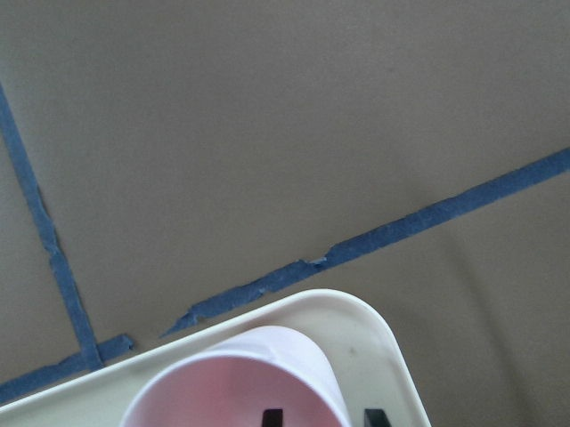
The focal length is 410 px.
Operator: Along the viewing direction, how far away is the spot at pixel (411, 118)? Report lengths in cm.
Robot: 20.5
Operator: Compute the norm of the vector from the spot at pixel (254, 181) to the spot at pixel (400, 343). Report lengths in cm.
Robot: 10.8
Operator: For this image, determine the depth of the spot at pixel (459, 265). Report lengths in cm.
Robot: 19.8
Operator: distance camera the spot at pixel (400, 343)
Report lengths in cm.
Robot: 20.0
Operator: How far are the spot at pixel (382, 349) and the spot at pixel (411, 118) from each other? Report lengths in cm.
Robot: 11.4
Operator: Depth estimate for the spot at pixel (496, 190), please. Report lengths in cm.
Robot: 19.8
